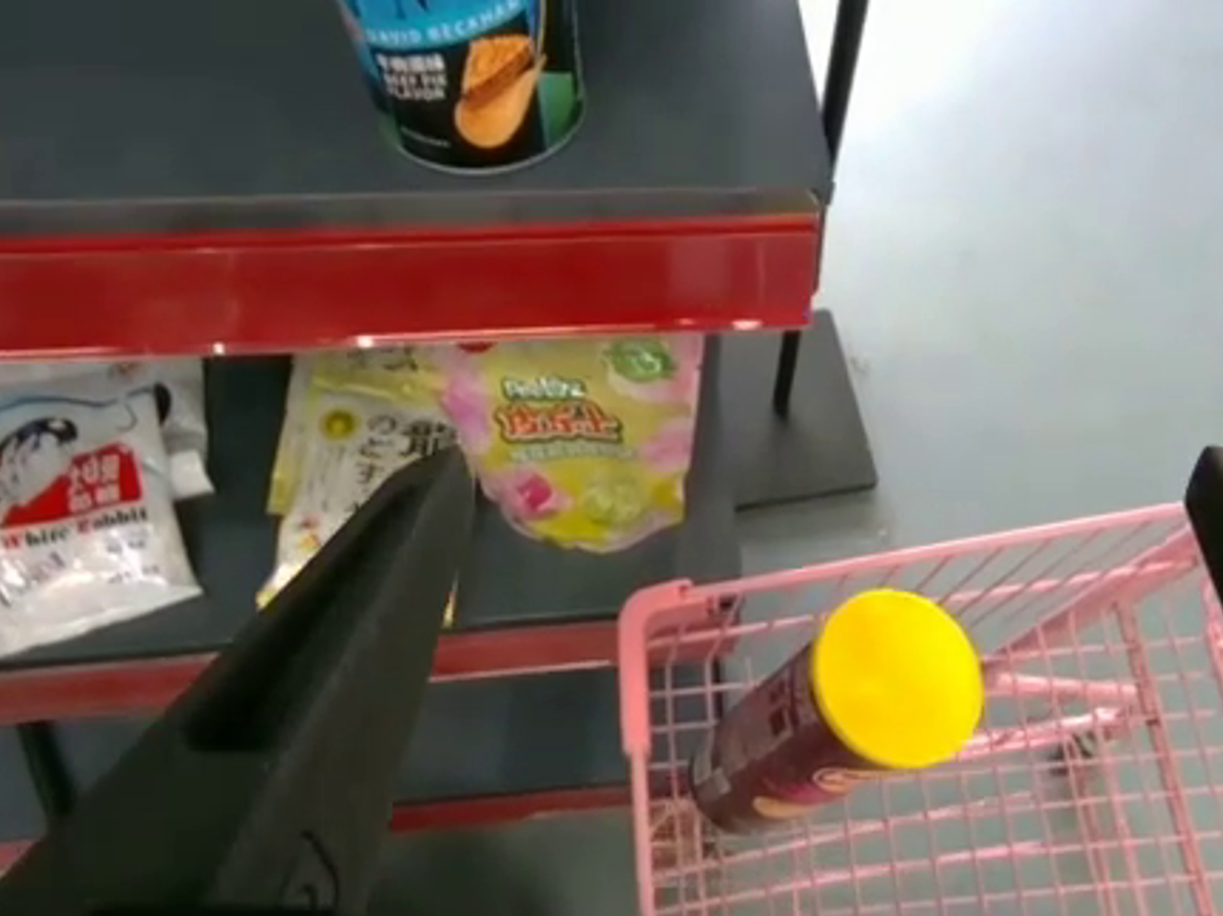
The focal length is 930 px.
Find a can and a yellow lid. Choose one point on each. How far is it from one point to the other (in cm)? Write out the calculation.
Can: at (467, 61), depth ≈ 23.6 cm
Yellow lid: at (900, 681), depth ≈ 34.2 cm
Offset across the image ≈ 21.7 cm
Depth offset = 34.2 − 23.6 = 10.6 cm
Straight-line distance = √(offset across the image² + depth offset²) = √(21.7² + 10.6²) = 24.2 cm
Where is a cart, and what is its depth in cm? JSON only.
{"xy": [1082, 866], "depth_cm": 105.5}
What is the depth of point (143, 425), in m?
0.638
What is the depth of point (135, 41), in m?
0.292
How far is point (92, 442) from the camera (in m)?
0.630
